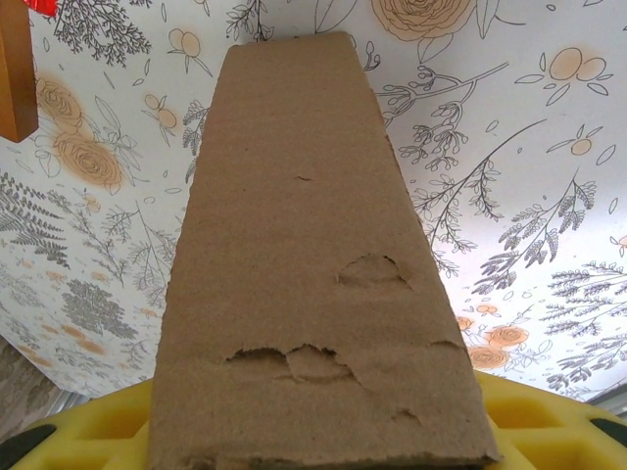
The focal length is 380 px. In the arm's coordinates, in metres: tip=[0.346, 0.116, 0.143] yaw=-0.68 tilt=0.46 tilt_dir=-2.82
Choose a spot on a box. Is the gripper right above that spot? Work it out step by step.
Box: pixel (294, 245)
Going straight down, the gripper lands at: (386, 110)
Error right in the picture ~ -0.008 m
Error up in the picture ~ 0.036 m, after correcting for the viewing angle (in raw pixels, the point is below the landing spot)
Picture right, in the arm's axes = (cos(yaw), sin(yaw)) = (cos(-0.68), sin(-0.68)) = (0.778, -0.629)
Picture up, in the arm's axes = (-sin(yaw), cos(yaw)) = (0.629, 0.778)
Move = error right * picture right + error up * picture up = -0.008 * (0.778, -0.629) + 0.036 * (0.629, 0.778) = (0.016, 0.033) m
Target = tip + move = (0.346, 0.116) + (0.016, 0.033) = (0.362, 0.149) m
Distance to move = sqrt(0.016**2 + 0.033**2) = 0.037 m
Lined up (within 0.02 m)? 0.037 >= 0.02, so no
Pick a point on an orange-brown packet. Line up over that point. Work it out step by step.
Orange-brown packet: pixel (15, 69)
Going straight down, the gripper lands at: (386, 110)
Error right in the picture ~ -0.186 m
Error up in the picture ~ 0.012 m
Picture right, in the arm's axes = (cos(yaw), sin(yaw)) = (cos(-0.68), sin(-0.68)) = (0.778, -0.629)
Picture up, in the arm's axes = (-sin(yaw), cos(yaw)) = (0.629, 0.778)
Move = error right * picture right + error up * picture up = -0.186 * (0.778, -0.629) + 0.012 * (0.629, 0.778) = (-0.137, 0.126) m
Target = tip + move = (0.346, 0.116) + (-0.137, 0.126) = (0.209, 0.242) m
Distance to move = sqrt((-0.137)**2 + 0.126**2) = 0.186 m
Already lined up (within 0.02 m)? 0.186 >= 0.02, so no
